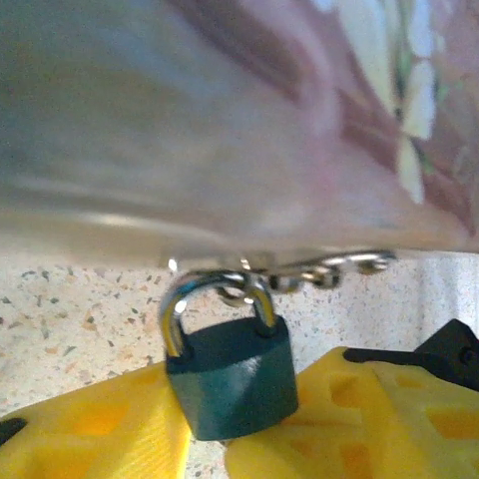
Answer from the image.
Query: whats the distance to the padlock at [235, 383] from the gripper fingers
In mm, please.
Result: 22
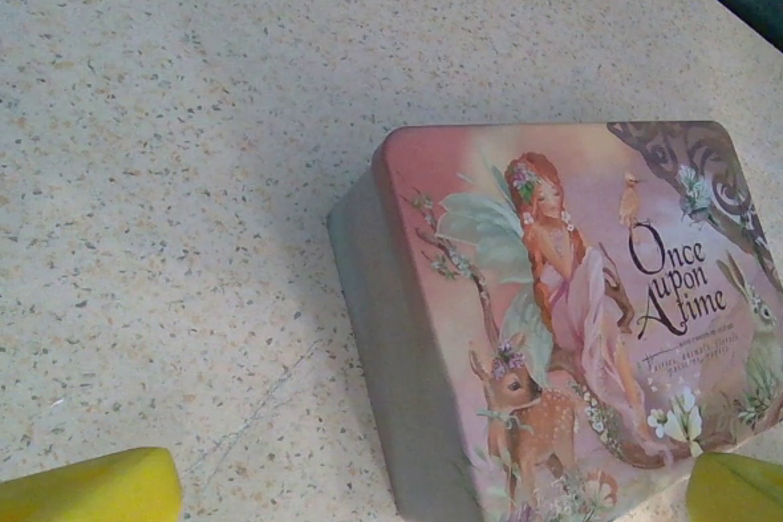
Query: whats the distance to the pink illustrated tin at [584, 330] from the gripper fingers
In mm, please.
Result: 153
